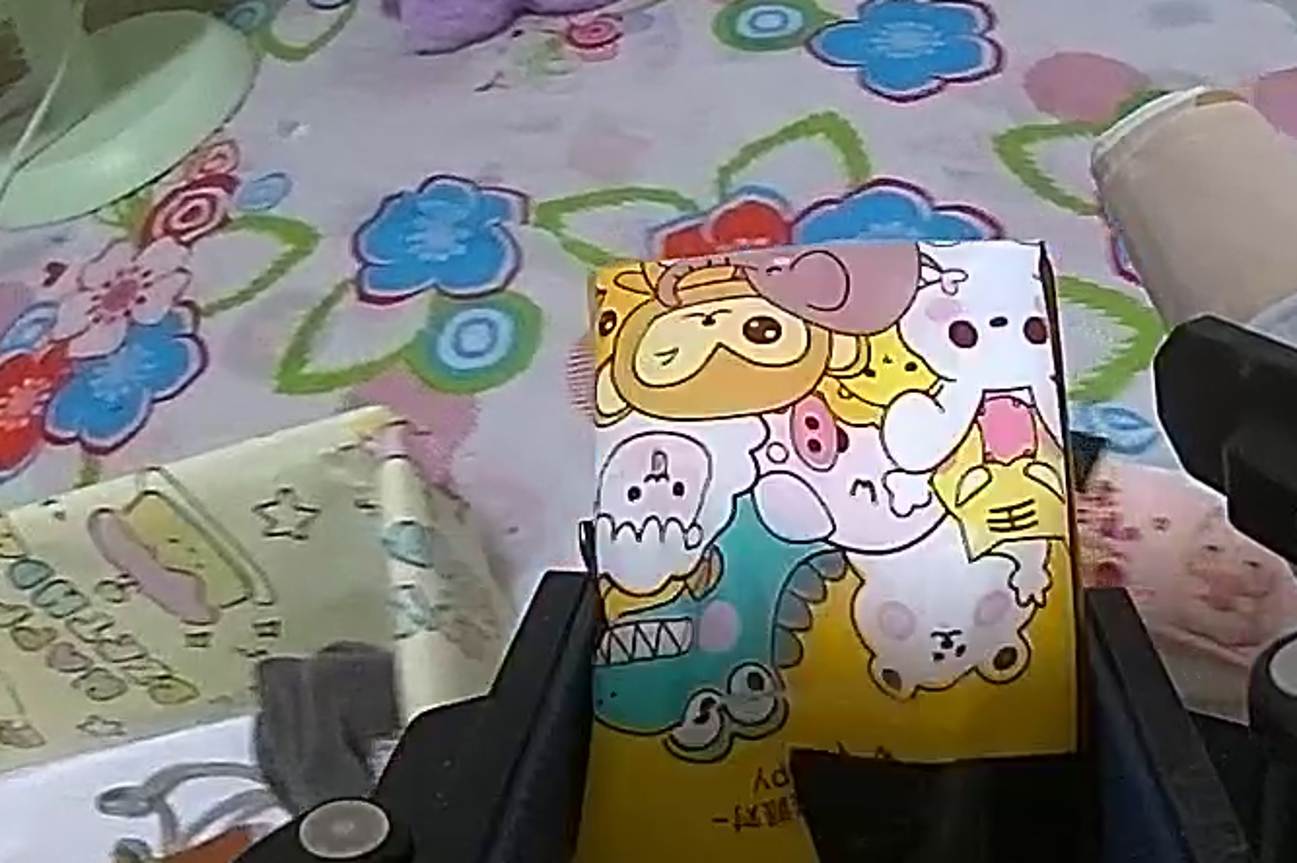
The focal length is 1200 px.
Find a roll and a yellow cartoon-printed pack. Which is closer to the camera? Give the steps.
Roll: pixel (1224, 214), depth ≈ 14.2 cm
Yellow cartoon-printed pack: pixel (835, 477), depth ≈ 11.2 cm
Depths: 11.2 < 14.2
Closer: yellow cartoon-printed pack
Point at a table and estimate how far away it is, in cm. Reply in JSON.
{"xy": [912, 107], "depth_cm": 48.6}
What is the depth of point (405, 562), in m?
0.217
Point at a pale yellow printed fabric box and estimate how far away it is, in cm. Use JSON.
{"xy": [76, 652], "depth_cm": 24.7}
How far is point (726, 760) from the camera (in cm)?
9.6
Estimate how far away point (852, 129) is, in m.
0.479
